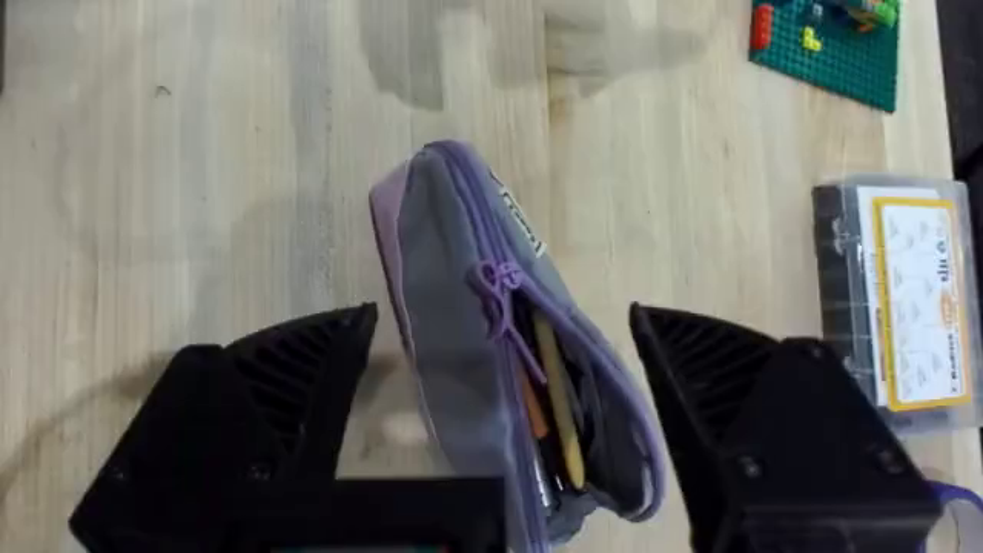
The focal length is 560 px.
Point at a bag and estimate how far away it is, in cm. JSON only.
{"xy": [538, 413], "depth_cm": 24.9}
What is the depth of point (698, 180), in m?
0.409
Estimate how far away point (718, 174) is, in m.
0.415
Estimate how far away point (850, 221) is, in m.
0.417
